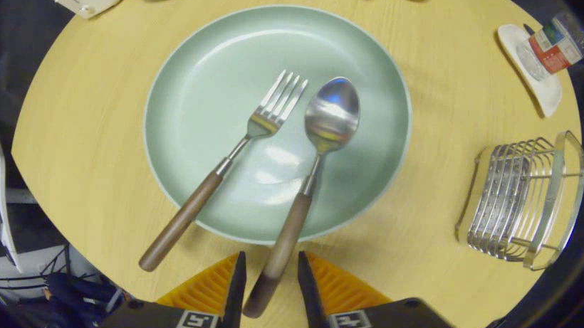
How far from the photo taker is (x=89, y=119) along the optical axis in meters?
0.19

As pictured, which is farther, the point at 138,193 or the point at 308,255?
the point at 138,193

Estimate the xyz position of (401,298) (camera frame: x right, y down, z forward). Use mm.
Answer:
(95, 132, 144)

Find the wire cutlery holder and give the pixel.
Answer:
(517,200)

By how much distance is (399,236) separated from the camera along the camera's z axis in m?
0.15

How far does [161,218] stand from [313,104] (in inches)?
6.44

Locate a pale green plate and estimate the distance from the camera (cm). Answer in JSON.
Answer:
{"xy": [204, 72], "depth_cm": 16.9}

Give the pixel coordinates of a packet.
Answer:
(538, 65)

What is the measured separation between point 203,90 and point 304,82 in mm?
82

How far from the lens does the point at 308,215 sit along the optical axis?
0.490 ft

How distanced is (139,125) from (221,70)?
0.326 ft

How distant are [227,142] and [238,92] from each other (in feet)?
0.15

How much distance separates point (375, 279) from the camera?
149mm

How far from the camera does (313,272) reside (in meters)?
0.12

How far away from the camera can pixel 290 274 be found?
15.7 cm

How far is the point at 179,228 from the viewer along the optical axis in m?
0.13

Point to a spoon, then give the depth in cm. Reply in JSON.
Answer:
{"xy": [332, 117], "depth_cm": 14.9}

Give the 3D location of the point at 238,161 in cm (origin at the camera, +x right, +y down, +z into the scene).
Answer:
(-3.8, -0.2, 16.3)

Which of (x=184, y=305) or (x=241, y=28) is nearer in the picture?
(x=184, y=305)

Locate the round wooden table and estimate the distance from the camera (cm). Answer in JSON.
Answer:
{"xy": [87, 107], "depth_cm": 19.0}

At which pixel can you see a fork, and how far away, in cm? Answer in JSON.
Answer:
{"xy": [263, 124], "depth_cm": 16.2}

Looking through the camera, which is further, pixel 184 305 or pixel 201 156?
pixel 201 156

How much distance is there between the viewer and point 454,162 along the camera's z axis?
0.15 meters
